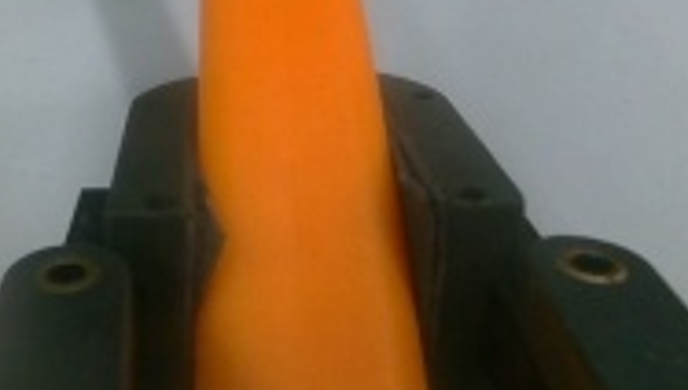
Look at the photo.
Would you say the surface at (653, 20) lies more than 0.12 metres from where the camera is?
Answer: Yes
camera to the surface at (458, 373) distance pls
(in m)
Answer: About 0.083 metres from the camera.
How much distance separates the camera from the surface at (277, 244)? (in m)
Answer: Roughly 0.079 metres.
How distant is the surface at (406, 185) from the surface at (156, 27)? (in m)
Answer: It's about 0.122 metres.
